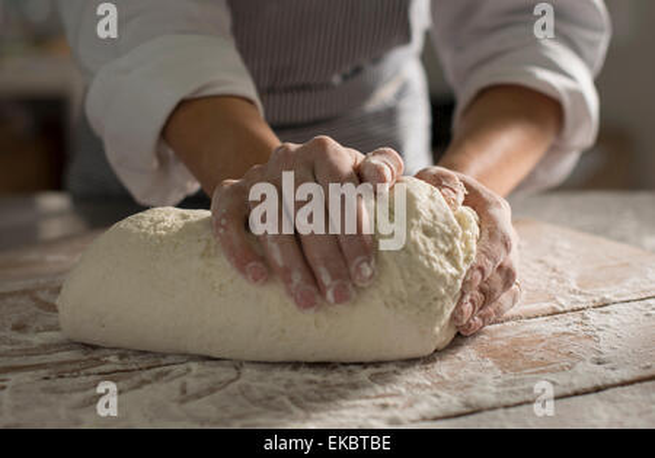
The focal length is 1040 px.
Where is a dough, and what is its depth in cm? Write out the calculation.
Location: (261, 323)
Edge pixels: (60, 297), (459, 288)
Span in the image = sqrt((459 - 60)**2 + (297 - 288)**2) = 399 px
Physical span ~ 26.0 cm
Distance from the camera = focal length * physical span / span in the image = 1040 * 26.0 / 399 = 67.8 cm
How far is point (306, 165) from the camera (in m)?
0.666
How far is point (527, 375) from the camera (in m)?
0.640
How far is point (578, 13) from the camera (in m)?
0.968
